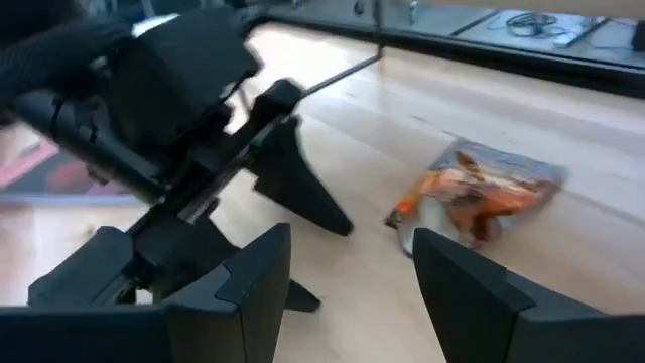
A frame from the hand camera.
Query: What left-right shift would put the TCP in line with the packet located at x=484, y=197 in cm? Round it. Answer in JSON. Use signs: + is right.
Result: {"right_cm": 9}
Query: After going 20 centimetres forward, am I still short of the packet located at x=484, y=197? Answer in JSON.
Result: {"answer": false}
